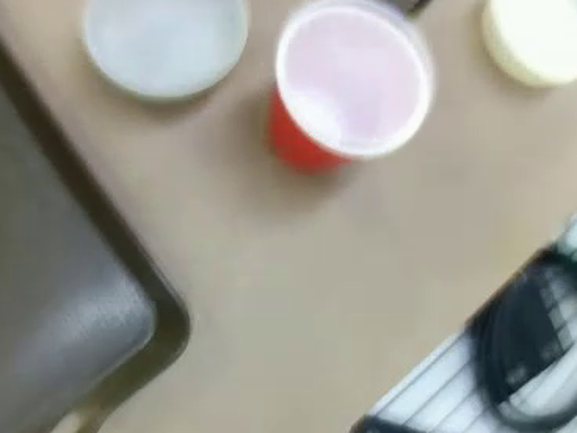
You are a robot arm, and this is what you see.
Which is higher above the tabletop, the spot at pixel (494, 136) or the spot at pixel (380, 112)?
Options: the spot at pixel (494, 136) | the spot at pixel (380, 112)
the spot at pixel (380, 112)
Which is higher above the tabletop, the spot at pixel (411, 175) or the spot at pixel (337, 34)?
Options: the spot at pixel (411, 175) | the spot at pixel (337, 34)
the spot at pixel (337, 34)
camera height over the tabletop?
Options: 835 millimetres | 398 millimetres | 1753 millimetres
398 millimetres
